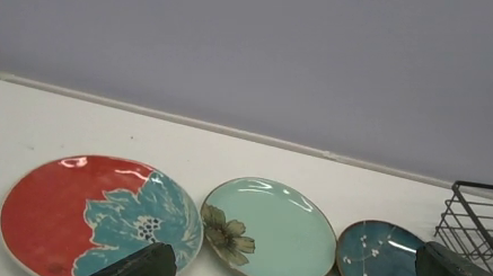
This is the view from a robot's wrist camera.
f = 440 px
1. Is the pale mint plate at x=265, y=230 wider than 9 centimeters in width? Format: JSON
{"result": true}
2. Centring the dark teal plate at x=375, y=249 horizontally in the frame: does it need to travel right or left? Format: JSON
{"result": "left"}
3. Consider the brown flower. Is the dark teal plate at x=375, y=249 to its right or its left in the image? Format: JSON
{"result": "right"}
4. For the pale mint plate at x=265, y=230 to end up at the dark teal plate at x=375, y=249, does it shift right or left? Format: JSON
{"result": "right"}
